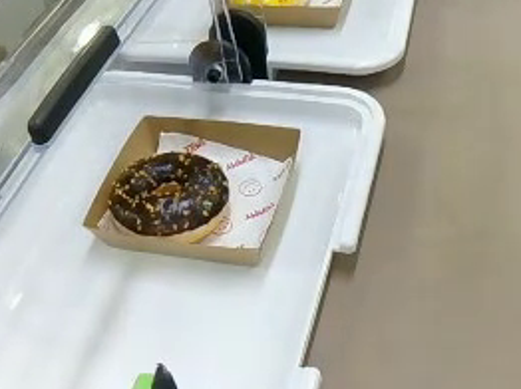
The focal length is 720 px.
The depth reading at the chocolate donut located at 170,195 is five hundred thirty-nine millimetres.
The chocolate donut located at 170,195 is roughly eighty-nine millimetres across.
